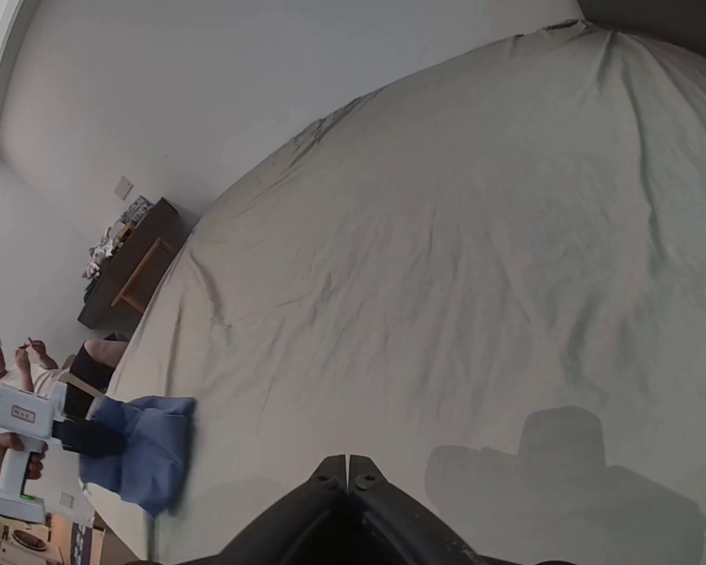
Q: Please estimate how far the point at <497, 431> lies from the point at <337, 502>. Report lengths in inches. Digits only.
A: 5
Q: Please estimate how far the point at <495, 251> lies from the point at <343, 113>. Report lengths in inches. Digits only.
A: 41
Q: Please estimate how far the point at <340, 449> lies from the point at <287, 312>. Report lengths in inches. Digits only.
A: 8
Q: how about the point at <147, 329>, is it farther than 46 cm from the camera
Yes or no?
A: yes
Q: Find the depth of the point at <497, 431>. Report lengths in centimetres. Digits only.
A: 16
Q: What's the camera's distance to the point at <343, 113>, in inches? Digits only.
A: 42
